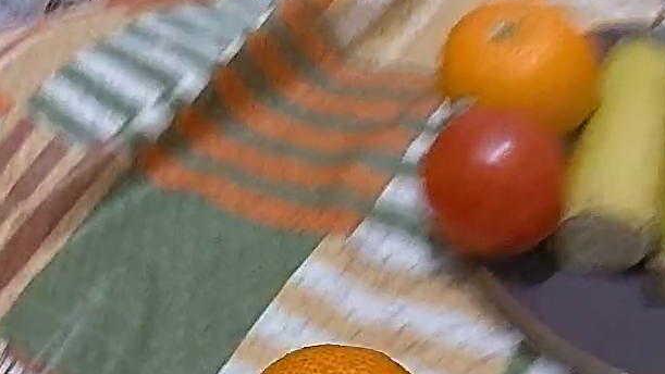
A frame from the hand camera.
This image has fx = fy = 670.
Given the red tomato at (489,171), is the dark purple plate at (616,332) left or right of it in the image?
Right
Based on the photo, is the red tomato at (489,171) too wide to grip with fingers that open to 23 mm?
Yes
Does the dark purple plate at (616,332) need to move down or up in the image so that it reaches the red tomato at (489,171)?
Up
